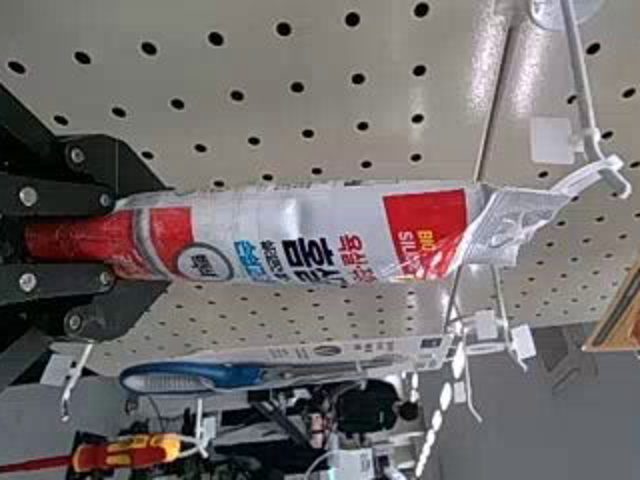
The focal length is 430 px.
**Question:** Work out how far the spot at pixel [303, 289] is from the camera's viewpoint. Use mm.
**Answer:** about 371 mm

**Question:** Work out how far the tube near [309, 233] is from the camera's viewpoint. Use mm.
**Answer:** about 109 mm

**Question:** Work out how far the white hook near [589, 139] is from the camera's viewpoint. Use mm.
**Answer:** about 127 mm

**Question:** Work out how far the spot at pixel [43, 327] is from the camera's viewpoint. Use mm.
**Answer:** about 117 mm

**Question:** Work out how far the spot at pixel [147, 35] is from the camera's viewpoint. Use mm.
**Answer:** about 183 mm

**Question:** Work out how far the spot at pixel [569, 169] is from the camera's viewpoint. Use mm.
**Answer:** about 257 mm

